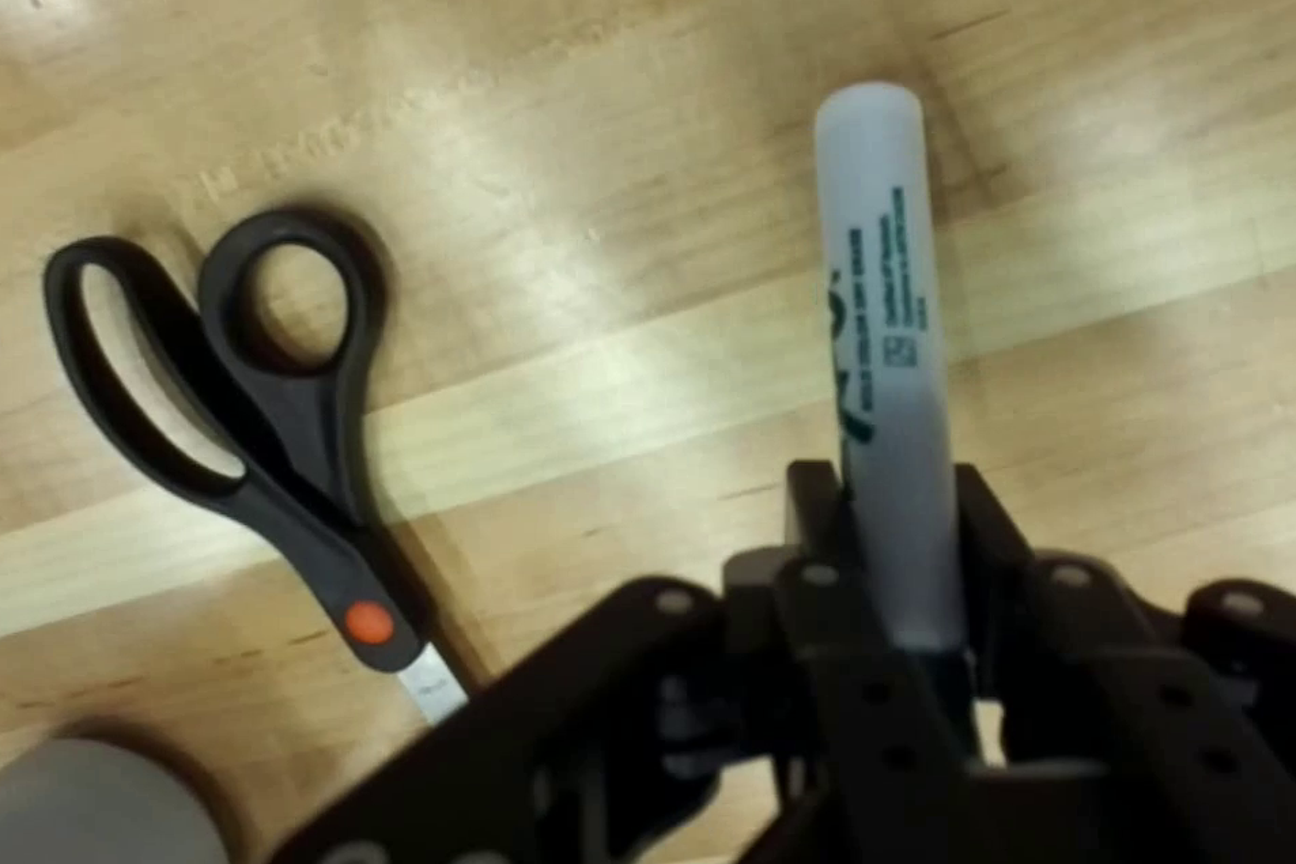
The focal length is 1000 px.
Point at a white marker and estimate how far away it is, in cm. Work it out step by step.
Pixel: (884, 302)
Opposite edges: (835, 373), (942, 363)
Apparent size = sqrt((942 - 835)^2 + (373 - 363)^2) = 107 px
Actual size ≈ 1.7 cm
Distance from the camera = focal length * actual size / apparent size = 1000 * 1.7 / 107 = 15.9 cm
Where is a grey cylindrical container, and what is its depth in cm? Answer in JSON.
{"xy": [56, 838], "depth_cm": 23.3}
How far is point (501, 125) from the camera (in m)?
0.194
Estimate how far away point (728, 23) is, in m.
0.179
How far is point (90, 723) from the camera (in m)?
0.274
